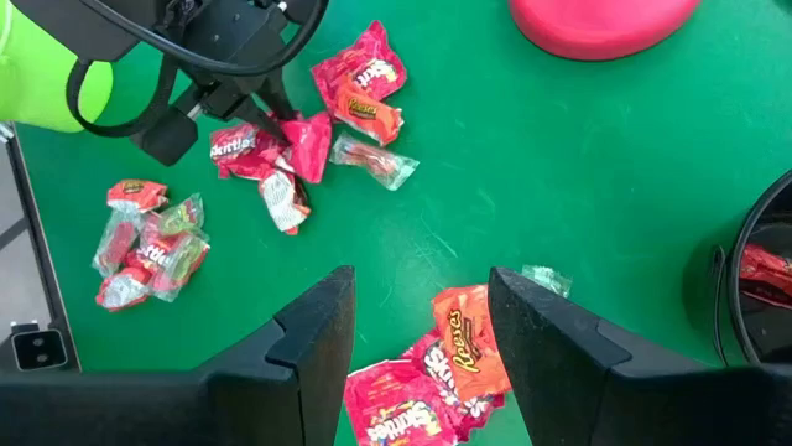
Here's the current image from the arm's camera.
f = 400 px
i want the red candy @ (369,62) where the orange-red candy wrapper @ (373,118) is. how far left/right, up/down and forward/back in camera terms? Round it.
0 centimeters right, then 6 centimeters down, then 2 centimeters back
which is further from the gripper's fingertips, the black bucket @ (760,316) or the orange-red candy pack @ (460,309)? give the object's name.
the black bucket
